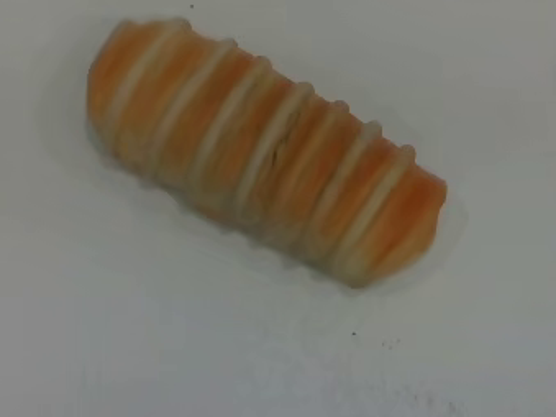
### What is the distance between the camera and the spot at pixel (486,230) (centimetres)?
38.4 centimetres

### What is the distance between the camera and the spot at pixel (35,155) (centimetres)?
38.2 centimetres

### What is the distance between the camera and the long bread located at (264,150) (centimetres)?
34.4 centimetres

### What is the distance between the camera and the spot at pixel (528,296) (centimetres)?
37.4 centimetres

